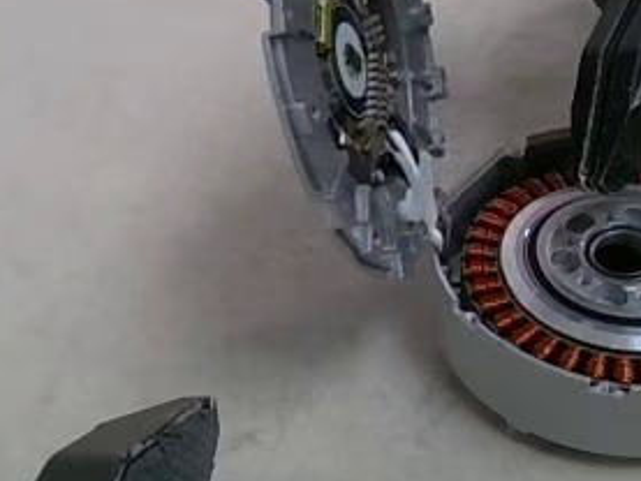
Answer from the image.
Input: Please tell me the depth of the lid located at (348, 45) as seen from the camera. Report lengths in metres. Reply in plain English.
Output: The lid located at (348, 45) has a depth from the camera of 0.177 m.
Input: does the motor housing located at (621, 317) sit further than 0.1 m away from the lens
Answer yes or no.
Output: yes
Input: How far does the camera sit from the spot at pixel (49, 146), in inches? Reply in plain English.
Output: From the viewpoint of this photo, the spot at pixel (49, 146) is 11.0 in away.
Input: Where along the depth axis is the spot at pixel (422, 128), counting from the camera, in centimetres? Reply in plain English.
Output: The distance from the camera to the spot at pixel (422, 128) is 19.7 cm.
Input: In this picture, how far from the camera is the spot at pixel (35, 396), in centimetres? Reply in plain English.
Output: Along the camera's viewing axis, the spot at pixel (35, 396) is 20.9 cm out.
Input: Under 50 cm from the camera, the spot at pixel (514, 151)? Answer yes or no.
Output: yes
